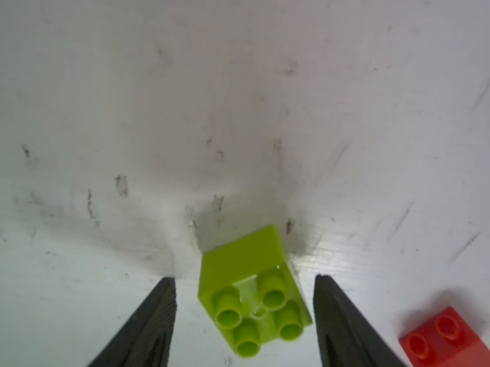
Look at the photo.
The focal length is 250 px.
Putting the red lego at (442, 347) into the spot the green brick at (251, 298) currently occupies means moving it which way in the image, right or left? Return JSON.
Answer:
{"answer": "left"}
In standard pixel coordinates, does the red lego at (442, 347) have a larger x-coordinate than the green brick at (251, 298)? Return JSON.
Answer:
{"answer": "yes"}
